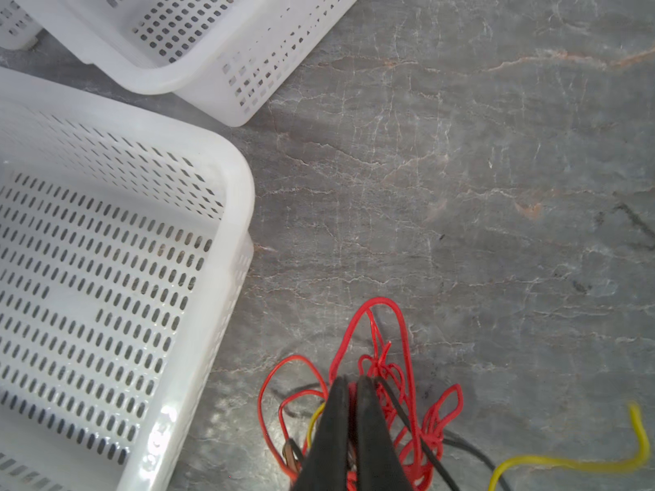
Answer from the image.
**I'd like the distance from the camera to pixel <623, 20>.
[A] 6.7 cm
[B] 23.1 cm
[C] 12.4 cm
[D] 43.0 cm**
B

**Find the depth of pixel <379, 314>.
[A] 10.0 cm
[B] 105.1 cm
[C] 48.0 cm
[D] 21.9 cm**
D

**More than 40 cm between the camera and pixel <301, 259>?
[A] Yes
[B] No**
B

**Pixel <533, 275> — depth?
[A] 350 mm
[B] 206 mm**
B

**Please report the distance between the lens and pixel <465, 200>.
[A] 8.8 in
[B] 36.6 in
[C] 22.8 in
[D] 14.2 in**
A

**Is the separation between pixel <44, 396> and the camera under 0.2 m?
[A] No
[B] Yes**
A

